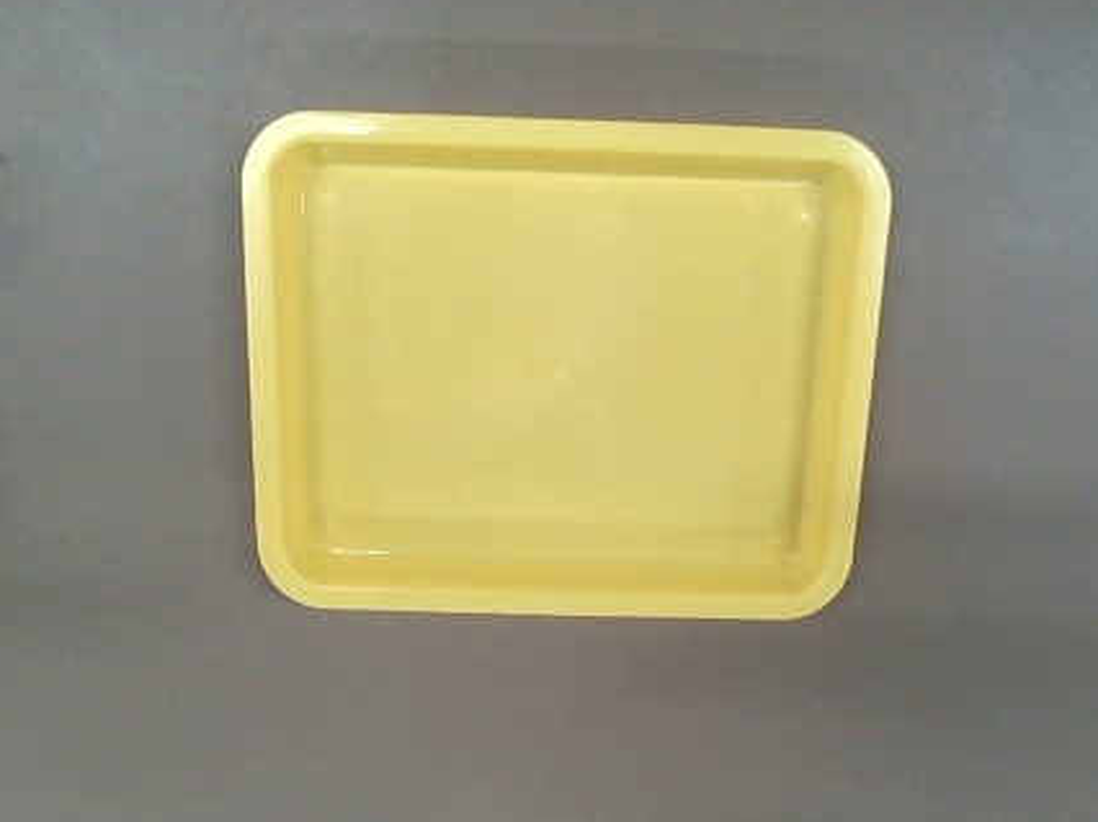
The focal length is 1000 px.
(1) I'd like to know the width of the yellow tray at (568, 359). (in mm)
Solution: 332 millimeters
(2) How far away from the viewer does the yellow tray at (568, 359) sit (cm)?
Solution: That's 55.9 centimeters.
